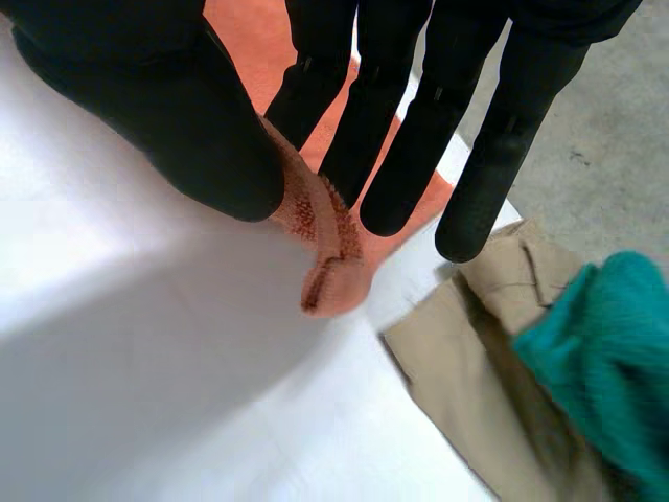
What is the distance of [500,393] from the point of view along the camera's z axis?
0.27 metres

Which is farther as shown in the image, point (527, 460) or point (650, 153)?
point (650, 153)

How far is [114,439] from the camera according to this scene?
154 millimetres

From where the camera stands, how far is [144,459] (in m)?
0.16

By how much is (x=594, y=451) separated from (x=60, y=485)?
27.9cm

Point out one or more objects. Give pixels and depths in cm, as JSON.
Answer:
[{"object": "beige garment", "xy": [492, 366], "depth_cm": 28.3}]

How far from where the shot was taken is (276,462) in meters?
0.18

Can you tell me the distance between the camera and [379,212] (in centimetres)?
13.1

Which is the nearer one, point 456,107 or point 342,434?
point 456,107

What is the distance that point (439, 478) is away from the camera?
9.15 inches

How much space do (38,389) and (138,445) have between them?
0.136ft

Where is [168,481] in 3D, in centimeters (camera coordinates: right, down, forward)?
(-6.3, 9.1, 15.8)

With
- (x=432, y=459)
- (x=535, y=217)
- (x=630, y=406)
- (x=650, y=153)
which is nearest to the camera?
(x=630, y=406)

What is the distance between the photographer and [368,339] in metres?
0.25

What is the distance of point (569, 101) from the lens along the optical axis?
0.54 meters

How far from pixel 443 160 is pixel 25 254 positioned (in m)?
0.45

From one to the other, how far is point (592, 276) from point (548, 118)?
0.32m

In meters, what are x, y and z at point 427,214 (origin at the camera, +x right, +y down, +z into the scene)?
(0.092, -0.031, 0.394)
